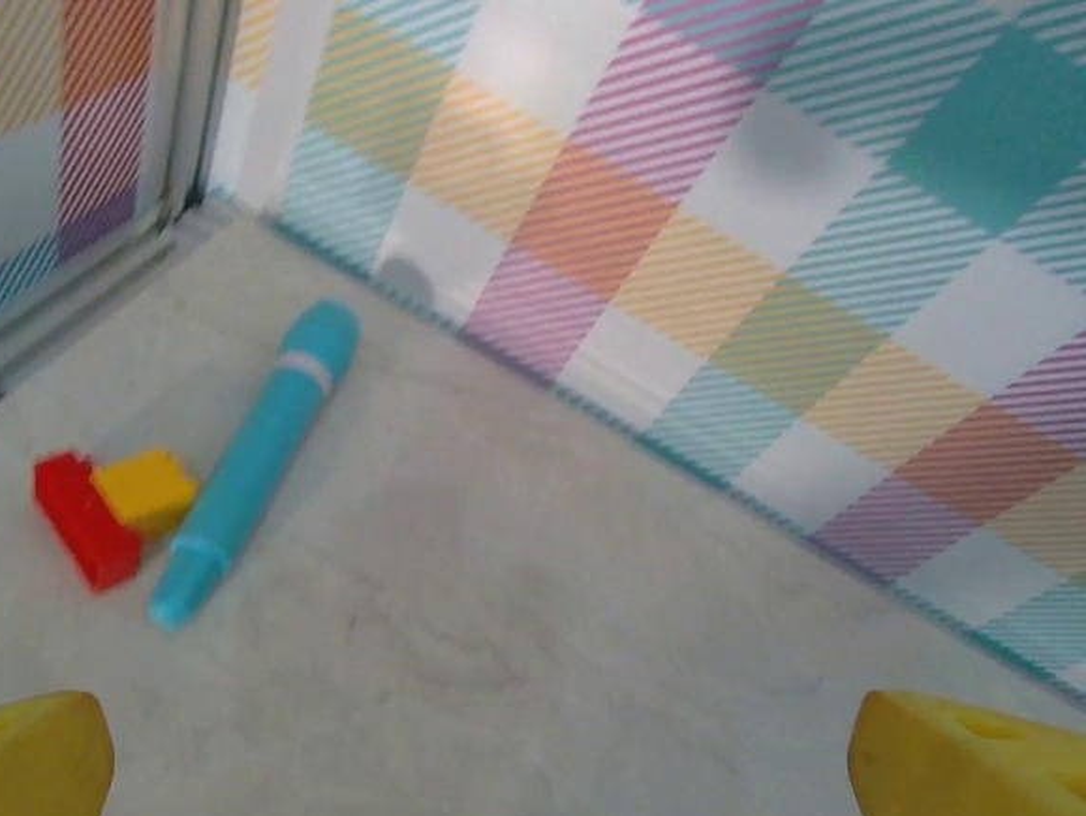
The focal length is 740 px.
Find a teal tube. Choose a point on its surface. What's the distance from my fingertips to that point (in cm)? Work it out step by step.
Where the fingertips would meet: pixel (480, 732), depth ≈ 9.3 cm
Teal tube: pixel (320, 343), depth ≈ 45.5 cm
Ahead = object depth - fingertip depth = 45.5 - 9.3 = 36.2 cm
Right of the fingertips ≈ -9.6 cm
Down from the fingertips ≈ -10.3 cm
Straight-line distance = √(ahead² + right² + down²) = √(36.2² + (-9.6)² + (-10.3)²) = 38.8 cm
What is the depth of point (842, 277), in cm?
49.4
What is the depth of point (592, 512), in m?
0.525
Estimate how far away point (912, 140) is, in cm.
43.2
